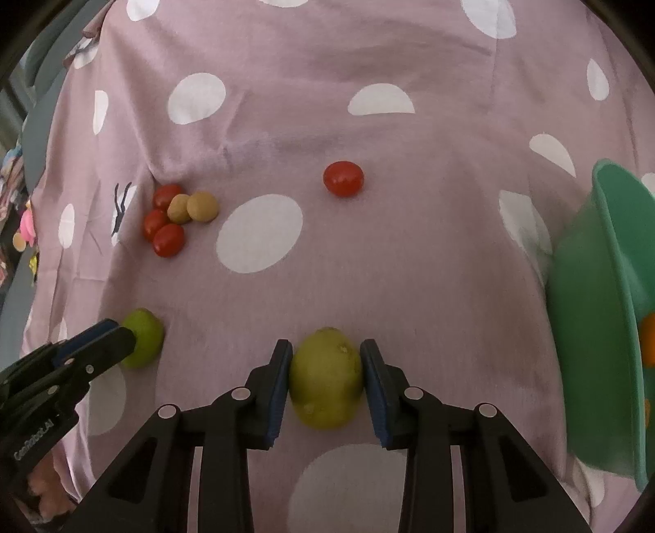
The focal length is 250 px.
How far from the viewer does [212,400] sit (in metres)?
0.127

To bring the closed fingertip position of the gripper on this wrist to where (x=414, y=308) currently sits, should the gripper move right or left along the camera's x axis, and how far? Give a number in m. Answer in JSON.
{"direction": "right", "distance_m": 0.047}

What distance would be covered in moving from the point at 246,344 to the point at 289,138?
163 mm

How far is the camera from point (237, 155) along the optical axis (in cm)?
19.2

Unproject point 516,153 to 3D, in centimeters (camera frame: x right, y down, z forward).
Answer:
(18.9, -12.7, 17.5)

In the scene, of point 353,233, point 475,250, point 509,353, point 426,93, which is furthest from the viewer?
point 426,93

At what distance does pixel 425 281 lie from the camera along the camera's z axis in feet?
0.447

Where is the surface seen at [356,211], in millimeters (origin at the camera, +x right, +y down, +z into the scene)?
(21, -47, 169)

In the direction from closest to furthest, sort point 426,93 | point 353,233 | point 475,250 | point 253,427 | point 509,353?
point 253,427, point 509,353, point 475,250, point 353,233, point 426,93

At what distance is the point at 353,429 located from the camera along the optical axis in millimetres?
110

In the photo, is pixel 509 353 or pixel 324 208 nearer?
pixel 509 353

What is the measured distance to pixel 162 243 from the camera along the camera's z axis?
0.557 feet

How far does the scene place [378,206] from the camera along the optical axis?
165 millimetres

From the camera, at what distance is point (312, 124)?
0.185 m

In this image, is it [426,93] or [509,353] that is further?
[426,93]

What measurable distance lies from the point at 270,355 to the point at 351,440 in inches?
2.53

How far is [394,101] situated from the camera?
202mm

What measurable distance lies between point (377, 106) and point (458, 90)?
0.092 metres

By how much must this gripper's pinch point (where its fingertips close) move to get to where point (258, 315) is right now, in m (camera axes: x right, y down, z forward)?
(-0.042, -0.016, 0.019)

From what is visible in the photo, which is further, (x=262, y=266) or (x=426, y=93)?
(x=426, y=93)

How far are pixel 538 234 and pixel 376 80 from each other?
207mm

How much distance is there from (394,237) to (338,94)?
0.174 metres

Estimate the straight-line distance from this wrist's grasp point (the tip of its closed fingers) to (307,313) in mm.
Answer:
26

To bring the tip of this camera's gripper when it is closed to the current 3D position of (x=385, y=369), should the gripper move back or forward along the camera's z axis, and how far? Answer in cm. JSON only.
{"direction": "back", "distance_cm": 3.7}

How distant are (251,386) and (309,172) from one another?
165mm

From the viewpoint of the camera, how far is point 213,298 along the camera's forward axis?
0.159 meters

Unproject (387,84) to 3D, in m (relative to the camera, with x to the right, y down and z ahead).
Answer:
(0.062, -0.200, 0.195)
